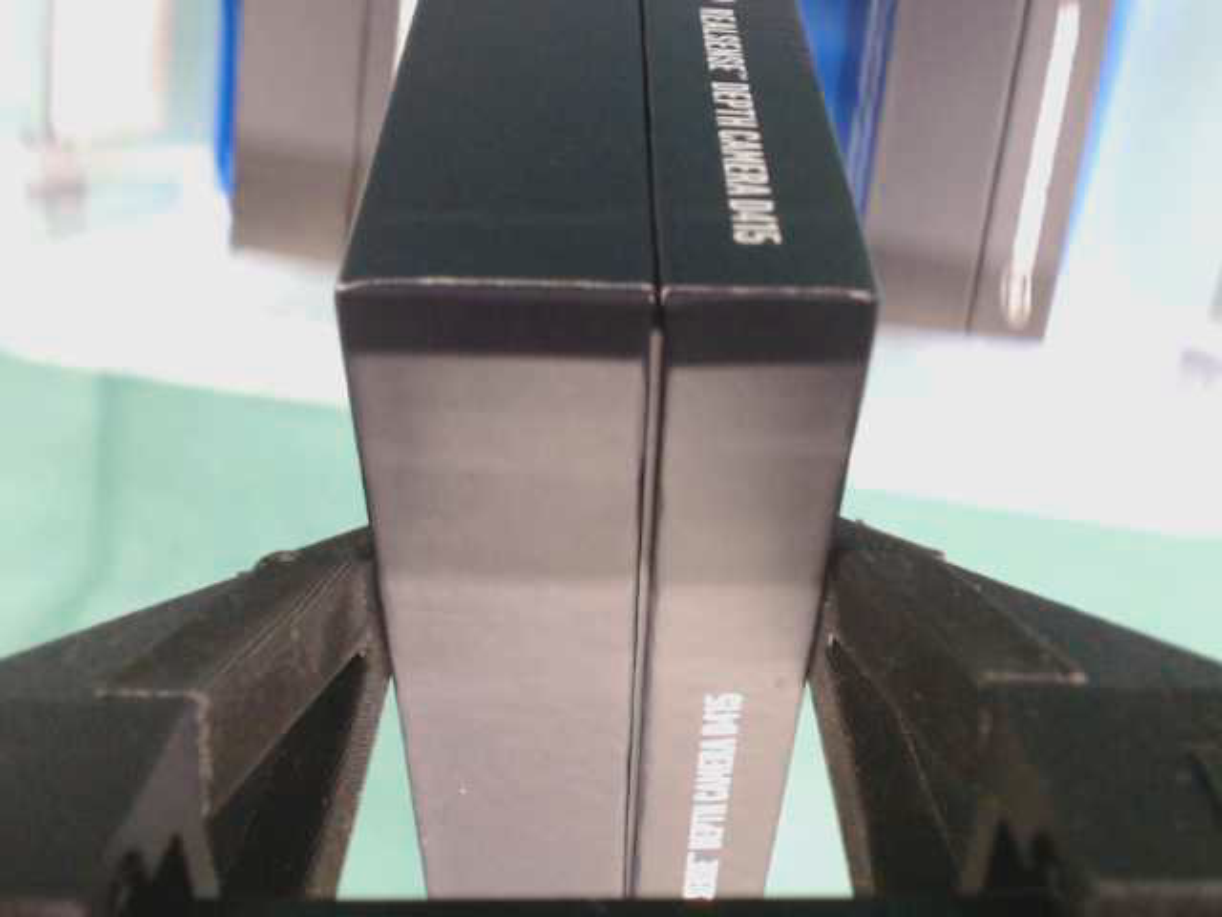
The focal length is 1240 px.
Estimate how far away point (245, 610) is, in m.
0.108
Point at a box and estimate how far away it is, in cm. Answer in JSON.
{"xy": [611, 575], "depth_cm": 12.7}
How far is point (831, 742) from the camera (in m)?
0.132
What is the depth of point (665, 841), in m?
0.159
